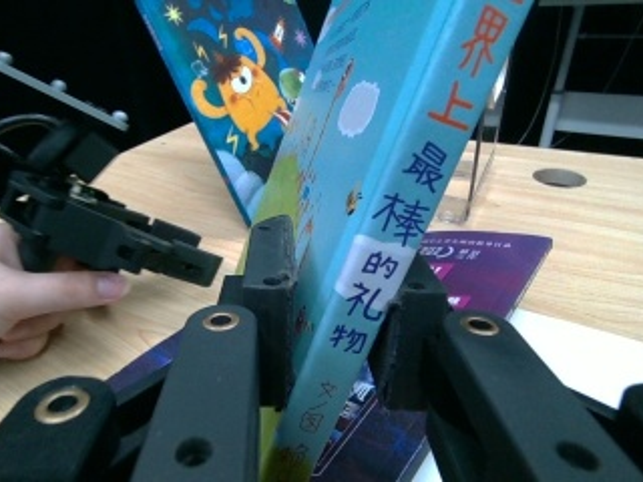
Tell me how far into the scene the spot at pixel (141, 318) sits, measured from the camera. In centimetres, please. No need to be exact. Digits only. 31
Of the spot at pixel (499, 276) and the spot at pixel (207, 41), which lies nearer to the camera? spot at pixel (499, 276)
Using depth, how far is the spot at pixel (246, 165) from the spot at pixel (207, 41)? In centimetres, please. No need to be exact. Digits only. 12
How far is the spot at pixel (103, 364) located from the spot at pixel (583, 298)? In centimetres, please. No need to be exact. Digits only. 33
